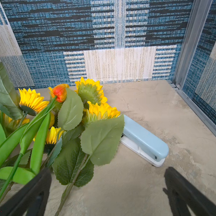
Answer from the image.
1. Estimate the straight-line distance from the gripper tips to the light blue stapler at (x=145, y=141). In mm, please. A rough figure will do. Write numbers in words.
one hundred thirty-one millimetres
